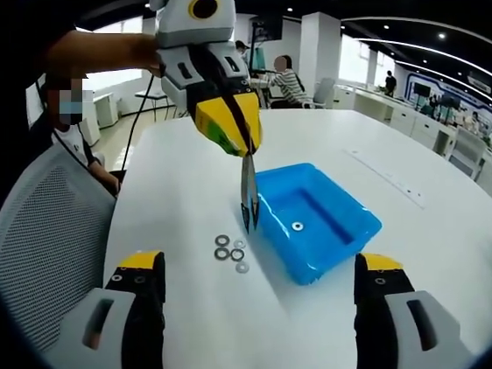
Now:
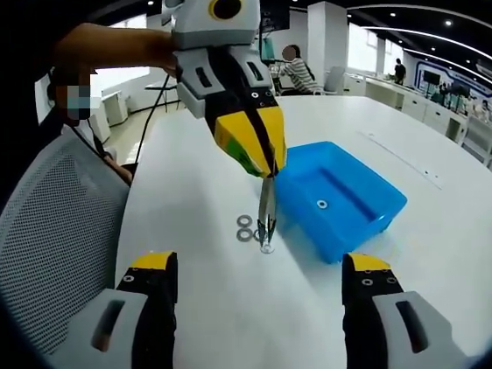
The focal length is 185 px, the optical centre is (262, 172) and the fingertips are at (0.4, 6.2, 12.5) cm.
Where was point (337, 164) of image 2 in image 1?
[315, 186]
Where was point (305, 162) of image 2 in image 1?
[285, 183]
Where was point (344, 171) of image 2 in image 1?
[322, 193]
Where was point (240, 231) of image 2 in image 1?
[217, 250]
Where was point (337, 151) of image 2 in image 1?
[315, 173]
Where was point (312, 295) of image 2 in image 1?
[285, 316]
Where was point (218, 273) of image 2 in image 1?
[197, 289]
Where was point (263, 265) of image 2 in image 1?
[238, 284]
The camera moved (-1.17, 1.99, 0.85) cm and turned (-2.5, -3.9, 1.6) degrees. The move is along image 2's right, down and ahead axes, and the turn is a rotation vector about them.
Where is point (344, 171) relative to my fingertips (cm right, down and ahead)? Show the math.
In image 1: (322, 193)
Lens distortion: too large to triangulate
Depth ~ 27.1 cm
Right of the camera ~ 12.9 cm
Down from the camera ~ -0.1 cm
From the fingertips = (right, down, depth) - fingertips = (12.9, -0.1, 27.1) - (0.4, 6.2, 12.5) = (12.5, -6.3, 14.6) cm
If I closed now, would that point be between the fingertips? no
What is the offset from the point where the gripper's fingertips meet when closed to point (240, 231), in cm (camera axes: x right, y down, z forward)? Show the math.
In image 1: (217, 250)
Lens distortion: too large to triangulate
Depth ~ 21.1 cm
Right of the camera ~ -2.6 cm
Down from the camera ~ 7.0 cm
From the fingertips = (right, down, depth) - fingertips = (-2.6, 7.0, 21.1) - (0.4, 6.2, 12.5) = (-3.0, 0.8, 8.6) cm
If I closed now, would that point be between the fingertips? no
